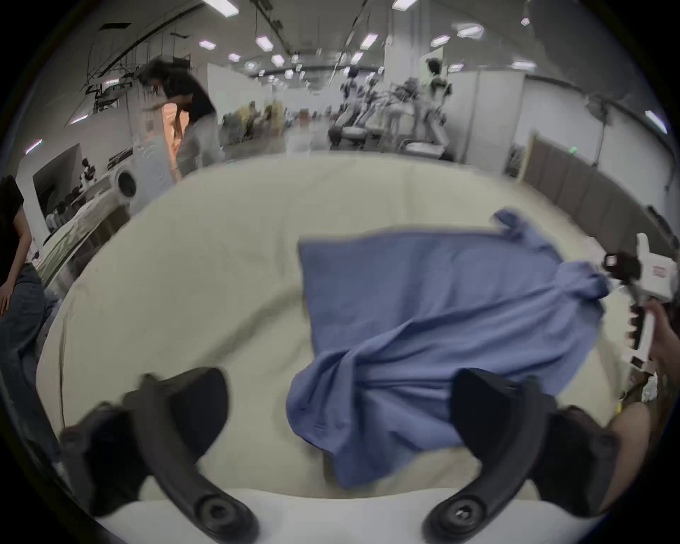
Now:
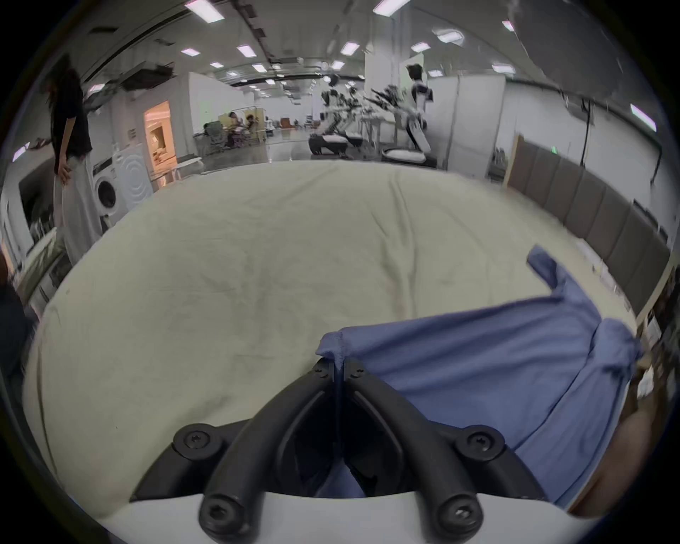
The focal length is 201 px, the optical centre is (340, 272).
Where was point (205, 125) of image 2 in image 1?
[224, 116]
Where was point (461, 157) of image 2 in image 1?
[479, 151]
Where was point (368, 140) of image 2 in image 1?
[387, 132]
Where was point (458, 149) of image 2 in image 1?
[477, 144]
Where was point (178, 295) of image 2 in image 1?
[214, 264]
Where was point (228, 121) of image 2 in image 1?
[247, 112]
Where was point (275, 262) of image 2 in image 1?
[300, 239]
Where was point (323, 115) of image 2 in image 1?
[342, 106]
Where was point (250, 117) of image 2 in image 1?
[269, 108]
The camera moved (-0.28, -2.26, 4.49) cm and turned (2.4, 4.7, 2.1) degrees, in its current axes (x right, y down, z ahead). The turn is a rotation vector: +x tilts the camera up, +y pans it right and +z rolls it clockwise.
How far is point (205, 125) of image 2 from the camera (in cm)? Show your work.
Same point in image 1: (224, 116)
Lens distortion: too large to triangulate
Depth ≈ 415.5 cm
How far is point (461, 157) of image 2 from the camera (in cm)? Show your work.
Same point in image 1: (479, 151)
Lens distortion: too large to triangulate
Depth ≈ 249.0 cm
